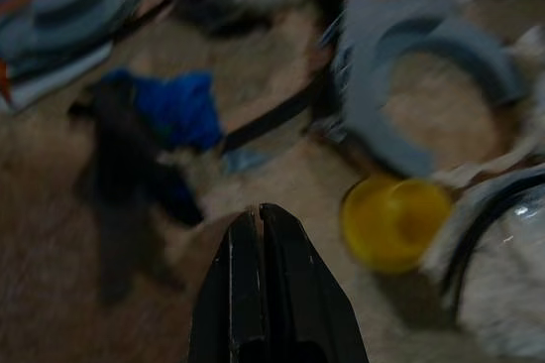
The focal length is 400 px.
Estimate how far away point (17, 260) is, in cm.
10.4
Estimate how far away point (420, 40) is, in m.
0.143
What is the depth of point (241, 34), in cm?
13.4
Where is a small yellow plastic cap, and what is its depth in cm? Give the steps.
Position in the image: (394, 221)
Opposite edges: (362, 262), (412, 180)
Apparent size = √((412 − 362)² + (262 − 180)²) = 96 px
Real size ≈ 2.8 cm
Distance = focal length × real size / apparent size = 400 × 2.8 / 96 = 11.7 cm
